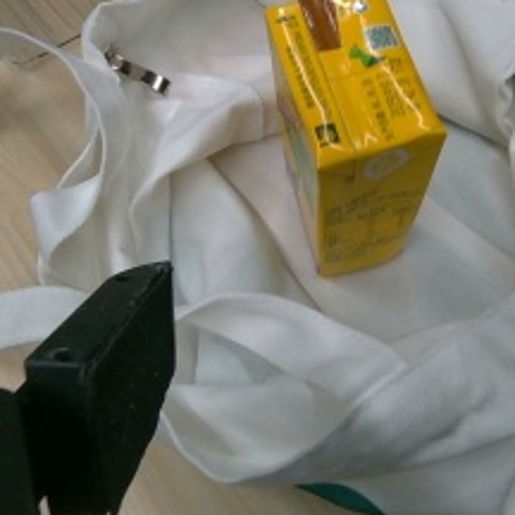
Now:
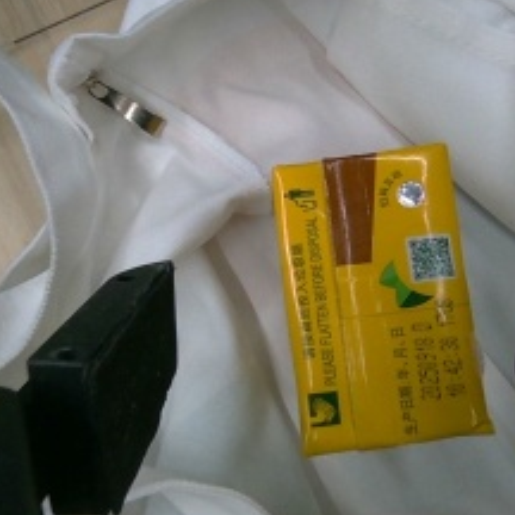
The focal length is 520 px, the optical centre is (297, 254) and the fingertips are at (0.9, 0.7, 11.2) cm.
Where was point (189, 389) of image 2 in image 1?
[218, 262]
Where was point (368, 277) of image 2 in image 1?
[341, 55]
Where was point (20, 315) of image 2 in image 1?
[78, 203]
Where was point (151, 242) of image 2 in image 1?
[173, 149]
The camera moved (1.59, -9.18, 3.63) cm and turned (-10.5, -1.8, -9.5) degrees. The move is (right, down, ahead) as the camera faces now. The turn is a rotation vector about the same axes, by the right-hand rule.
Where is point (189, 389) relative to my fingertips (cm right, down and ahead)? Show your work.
In image 1: (218, 262)
Lens distortion: small
Corrected for the turn = (218, 262) rotated by (10.5, 1.8, 9.5) degrees = (241, 154)
Disparity in y = 154 - 389 = -235 px
Pixels from centre = 154 - 254 = -100 px
Depth = (focal length * move down - pixels from centre * move ahead) / disparity = (520 * (-9.18) - (-100) * 3.63) / (-235) = (-4773.6 - (-363)) / (-235) = -4410.6 / (-235) = 18.8 cm
Right of the camera = (x - centre x) * depth / focal length = (189 - 297) * 18.8 / 520 = -3.9 cm
Down from the camera = (y - centre y) * depth / focal length = (389 - 254) * 18.8 / 520 = 4.9 cm
Offset = (right, down, depth) - fingertips = (-3.9, 4.9, 18.8) - (0.9, 0.7, 11.2) = (-4.8, 4.2, 7.6) cm
Between the fingers? no
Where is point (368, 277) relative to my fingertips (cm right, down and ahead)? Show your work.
In image 1: (341, 55)
Lens distortion: small
Corrected for the turn = (341, 55) rotated by (10.5, 1.8, 9.5) degrees = (406, -52)
Disparity in y = -52 - 277 = -329 px
Pixels from centre = -52 - 254 = -306 px
Depth = (focal length * move down - pixels from centre * move ahead) / disparity = (520 * (-9.18) - (-306) * 3.63) / (-329) = (-4773.6 - (-1110.78)) / (-329) = -3662.82 / (-329) = 11.1 cm
Right of the camera = (x - centre x) * depth / focal length = (368 - 297) * 11.1 / 520 = 1.5 cm
Down from the camera = (y - centre y) * depth / focal length = (277 - 254) * 11.1 / 520 = 0.5 cm
Offset = (right, down, depth) - fingertips = (1.5, 0.5, 11.1) - (0.9, 0.7, 11.2) = (0.6, -0.2, -0.1) cm
Between the fingers? yes
